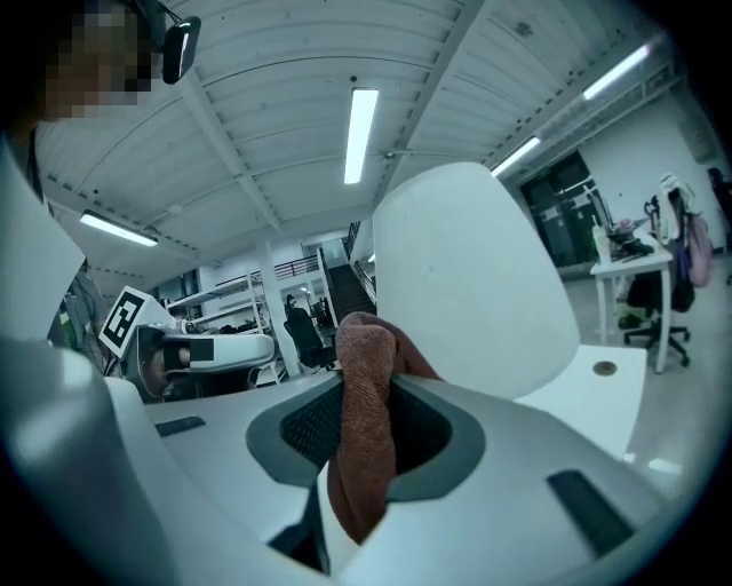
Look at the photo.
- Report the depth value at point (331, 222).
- 129.5 inches
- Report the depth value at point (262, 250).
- 117.3 inches
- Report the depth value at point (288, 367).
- 109.1 inches
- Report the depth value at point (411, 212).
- 5.3 inches
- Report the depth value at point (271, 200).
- 93.6 inches
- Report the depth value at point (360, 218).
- 133.9 inches
